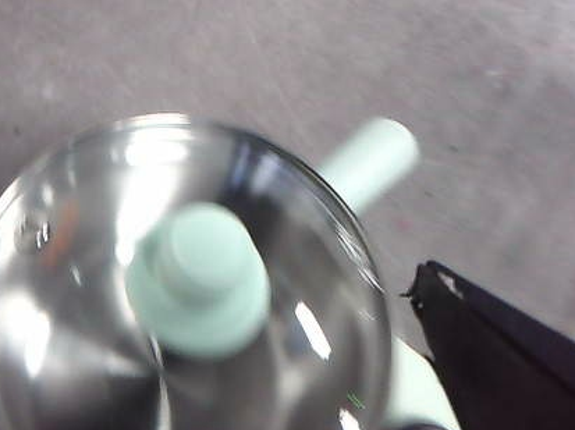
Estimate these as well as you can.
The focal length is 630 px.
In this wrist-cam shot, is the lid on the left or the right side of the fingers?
left
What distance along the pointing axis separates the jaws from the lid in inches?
3.0
